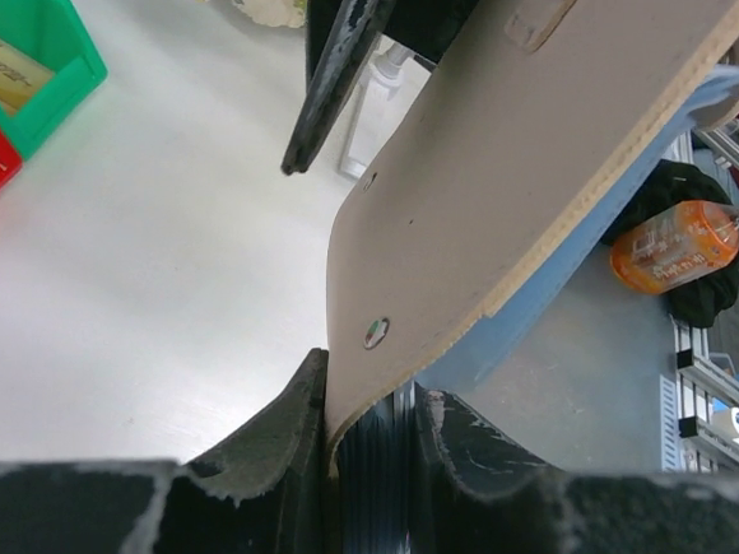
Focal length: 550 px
Depth to the green bin seen at (x=70, y=46), please.
1: 982 mm
2: 462 mm
Answer: 2
Depth of the card holder seen at (x=542, y=148) from the viewer?
1: 81 mm
2: 27 mm
3: 47 mm
Answer: 1
Is the distance from the camera to the spot at pixel (x=660, y=408) smaller than the distance from the camera to the spot at pixel (x=570, y=36)?
1: Yes
2: No
Answer: 2
I'm wondering how far the green bin seen at (x=70, y=46) is from the spot at pixel (x=171, y=312).
1: 118 mm
2: 83 mm
3: 236 mm
4: 167 mm
Answer: 3
Can you tell me which is farther away, the spot at pixel (x=610, y=498) or the spot at pixel (x=298, y=13)?
1: the spot at pixel (x=610, y=498)
2: the spot at pixel (x=298, y=13)
Answer: 2
Report the depth value at the spot at pixel (x=715, y=293).
1: 406 mm
2: 4069 mm
3: 1888 mm
4: 876 mm
Answer: 4
What's nearer the camera in this picture, the spot at pixel (x=105, y=50) or the spot at pixel (x=171, y=312)?
1: the spot at pixel (x=171, y=312)
2: the spot at pixel (x=105, y=50)
Answer: 1
